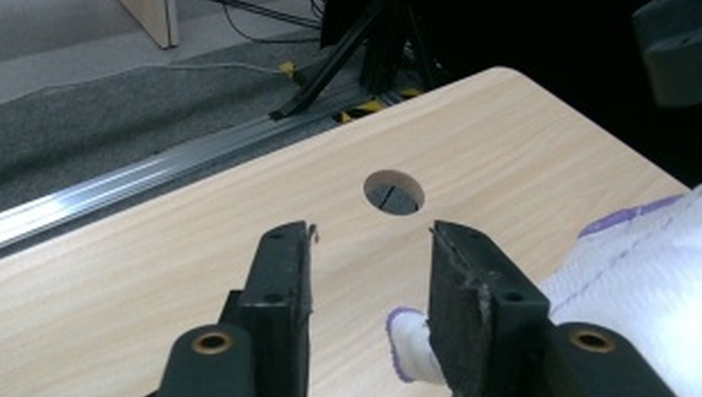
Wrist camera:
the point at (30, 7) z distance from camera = 152.0 cm
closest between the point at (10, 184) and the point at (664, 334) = the point at (664, 334)
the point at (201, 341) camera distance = 6.8 cm
